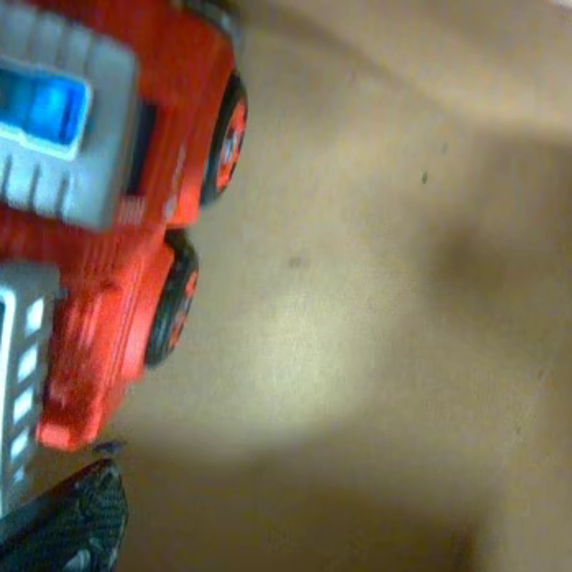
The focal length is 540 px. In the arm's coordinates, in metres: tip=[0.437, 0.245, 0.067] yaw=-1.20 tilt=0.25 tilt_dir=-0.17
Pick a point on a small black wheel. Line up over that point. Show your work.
Small black wheel: at (230, 132)
Spot straight below the gripper: (310, 357)
Error right in the image ≈ -0.020 m
Error up in the image ≈ 0.065 m
Image right, in the arm's axes = (cos(yaw), sin(yaw)) = (cos(-1.20), sin(-1.20)) = (0.362, -0.932)
Image up, in the arm's axes = (-sin(yaw), cos(yaw)) = (0.932, 0.362)
Move = error right × image right + error up × image up = -0.020 × (0.362, -0.932) + 0.065 × (0.932, 0.362) = (0.053, 0.042) m
Target = tip + move = (0.437, 0.245) + (0.053, 0.042) = (0.490, 0.287) m
Length of the move = √(0.053² + 0.042²) = 0.068 m
Already lined up (within 0.02 m)? 0.068 ≥ 0.02, so no
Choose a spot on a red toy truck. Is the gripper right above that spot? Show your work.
Red toy truck: at (40, 117)
Spot straight below the gripper: (310, 357)
Error right in the image ≈ -0.043 m
Error up in the image ≈ 0.062 m
Image right, in the arm's axes = (cos(yaw), sin(yaw)) = (cos(-1.20), sin(-1.20)) = (0.362, -0.932)
Image up, in the arm's axes = (-sin(yaw), cos(yaw)) = (0.932, 0.362)
Move = error right × image right + error up × image up = -0.043 × (0.362, -0.932) + 0.062 × (0.932, 0.362) = (0.042, 0.063) m
Target = tip + move = (0.437, 0.245) + (0.042, 0.063) = (0.479, 0.308) m
Length of the move = √(0.042² + 0.063²) = 0.076 m
Lined up (within 0.02 m)? 0.076 ≥ 0.02, so no
